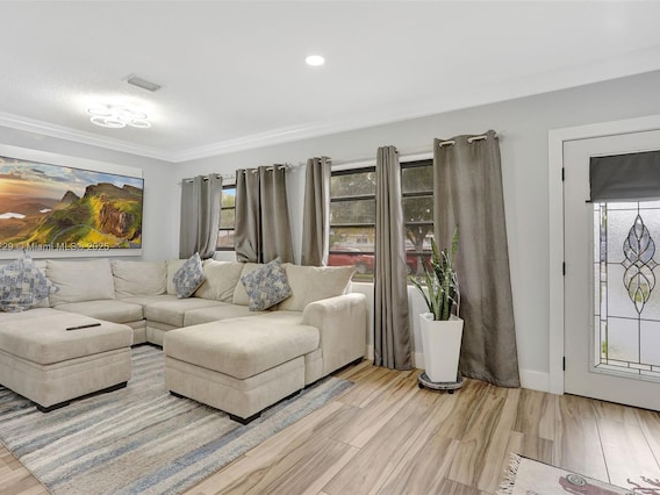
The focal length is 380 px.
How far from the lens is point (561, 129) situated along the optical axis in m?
2.94

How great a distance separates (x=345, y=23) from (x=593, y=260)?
7.93 feet

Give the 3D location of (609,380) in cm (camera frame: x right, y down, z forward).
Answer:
(203, 97, 276)

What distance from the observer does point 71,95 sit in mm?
3462

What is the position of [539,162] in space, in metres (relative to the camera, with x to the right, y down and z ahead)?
(1.67, -0.68, 3.03)

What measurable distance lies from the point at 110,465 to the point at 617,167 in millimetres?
3701

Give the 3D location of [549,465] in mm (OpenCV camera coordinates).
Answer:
(1144, 1138, 1986)

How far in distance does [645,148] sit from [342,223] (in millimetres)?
2670

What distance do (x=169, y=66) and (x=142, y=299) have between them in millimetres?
2816

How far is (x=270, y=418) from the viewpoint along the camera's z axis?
2504 mm

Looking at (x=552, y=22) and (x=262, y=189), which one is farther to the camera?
(x=262, y=189)

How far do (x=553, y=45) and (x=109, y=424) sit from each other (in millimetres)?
3798

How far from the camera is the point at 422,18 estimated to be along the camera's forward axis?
2260 mm

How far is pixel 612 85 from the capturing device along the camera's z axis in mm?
2776

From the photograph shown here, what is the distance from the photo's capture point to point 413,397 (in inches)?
113

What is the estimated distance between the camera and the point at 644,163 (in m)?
2.64

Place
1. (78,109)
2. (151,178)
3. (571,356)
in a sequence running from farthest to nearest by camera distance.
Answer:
(151,178)
(78,109)
(571,356)

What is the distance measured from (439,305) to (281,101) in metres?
2.32

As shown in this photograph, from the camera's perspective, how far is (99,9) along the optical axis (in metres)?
2.19

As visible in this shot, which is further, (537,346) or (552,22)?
(537,346)

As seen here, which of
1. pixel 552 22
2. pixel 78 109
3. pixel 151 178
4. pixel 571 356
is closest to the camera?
pixel 552 22

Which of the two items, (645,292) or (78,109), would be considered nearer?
(645,292)

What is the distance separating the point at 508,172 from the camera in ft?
10.4
